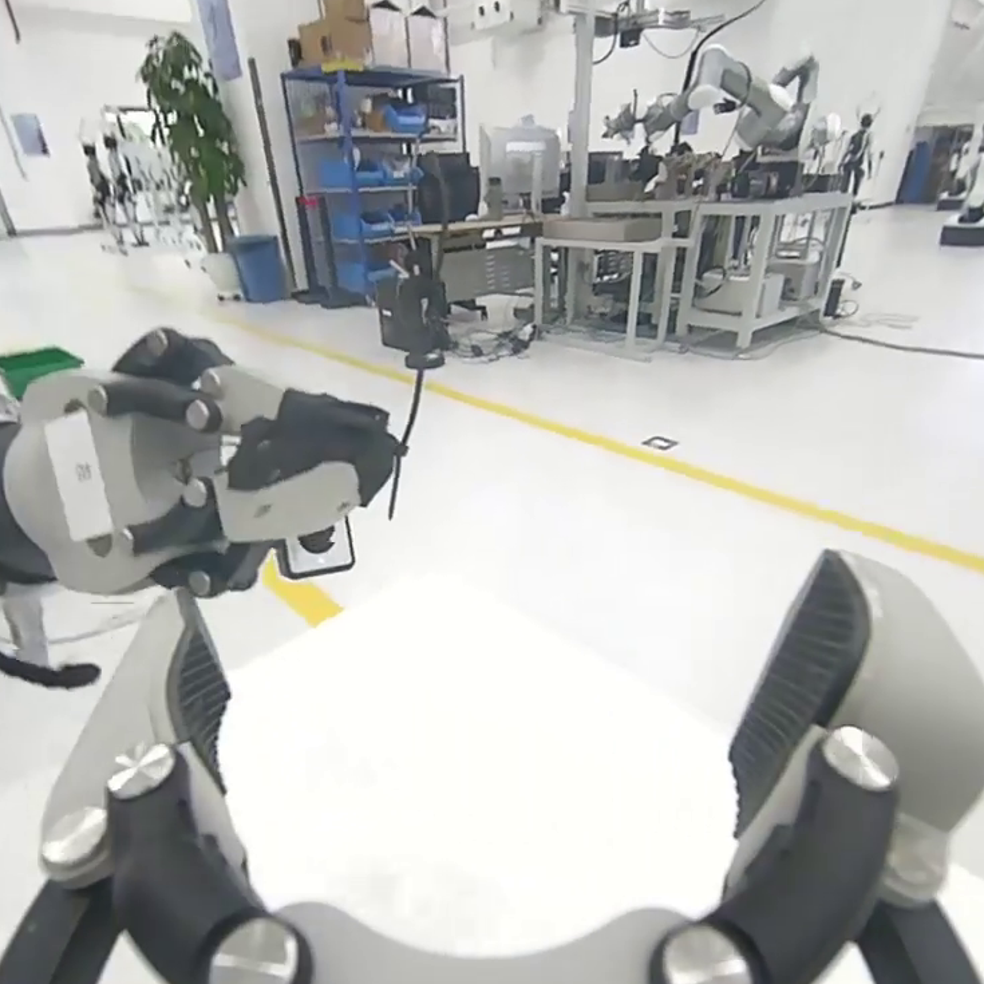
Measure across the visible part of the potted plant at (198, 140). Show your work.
True size: about 53.6 cm
Edge pixels: (167, 152), (232, 128)
Size in pixels = sqrt((232 - 167)^2 + (152 - 128)^2) = 69 px
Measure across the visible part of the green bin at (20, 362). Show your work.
True size: about 22.9 cm
Edge pixels: (1, 380), (61, 349)
Size in pixels = sqrt((61 - 1)^2 + (380 - 349)^2) = 68 px
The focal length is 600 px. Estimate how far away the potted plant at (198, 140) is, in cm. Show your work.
Distance from the camera = focal length * true size / size in pixels = 600 * 53.6 / 69 = 466.1 cm
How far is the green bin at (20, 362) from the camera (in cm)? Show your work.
Distance from the camera = focal length * true size / size in pixels = 600 * 22.9 / 68 = 202.1 cm
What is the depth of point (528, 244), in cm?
406.1
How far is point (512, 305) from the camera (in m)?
4.319
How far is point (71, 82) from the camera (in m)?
5.395
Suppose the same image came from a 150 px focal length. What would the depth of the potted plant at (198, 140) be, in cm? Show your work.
Distance from the camera = focal length * true size / size in pixels = 150 * 53.6 / 69 = 116.5 cm
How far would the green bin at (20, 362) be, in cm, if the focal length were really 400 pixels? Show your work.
Distance from the camera = focal length * true size / size in pixels = 400 * 22.9 / 68 = 134.7 cm
